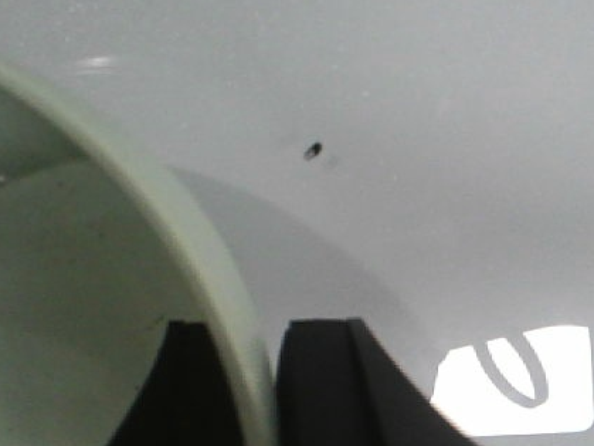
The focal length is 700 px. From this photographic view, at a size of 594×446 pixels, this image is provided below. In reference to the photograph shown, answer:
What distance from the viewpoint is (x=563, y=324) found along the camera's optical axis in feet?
0.526

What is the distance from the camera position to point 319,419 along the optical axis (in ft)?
0.294

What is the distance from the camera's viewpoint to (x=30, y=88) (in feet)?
0.454

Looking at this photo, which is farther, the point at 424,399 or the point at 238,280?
the point at 238,280

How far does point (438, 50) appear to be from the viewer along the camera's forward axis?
15.3cm

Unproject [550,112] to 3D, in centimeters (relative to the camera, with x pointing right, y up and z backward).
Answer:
(5.4, 2.4, -15.3)

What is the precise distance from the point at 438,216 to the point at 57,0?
0.100 m

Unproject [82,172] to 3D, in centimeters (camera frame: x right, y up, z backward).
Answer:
(-4.6, 1.1, -14.6)

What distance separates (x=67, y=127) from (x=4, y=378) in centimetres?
5.6

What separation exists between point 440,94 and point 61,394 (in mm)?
105

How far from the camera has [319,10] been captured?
15.3cm

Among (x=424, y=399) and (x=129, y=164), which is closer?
(x=424, y=399)

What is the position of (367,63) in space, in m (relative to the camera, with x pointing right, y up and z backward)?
(0.016, 0.035, -0.154)

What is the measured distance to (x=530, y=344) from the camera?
0.162 m

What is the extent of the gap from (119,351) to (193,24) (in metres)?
0.074

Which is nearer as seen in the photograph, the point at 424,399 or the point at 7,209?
the point at 424,399

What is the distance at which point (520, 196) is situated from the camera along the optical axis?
156mm

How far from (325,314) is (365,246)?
1.8 cm

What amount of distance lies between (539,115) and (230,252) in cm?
7.4

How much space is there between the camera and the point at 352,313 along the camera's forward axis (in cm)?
16.4

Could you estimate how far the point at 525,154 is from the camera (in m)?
0.155
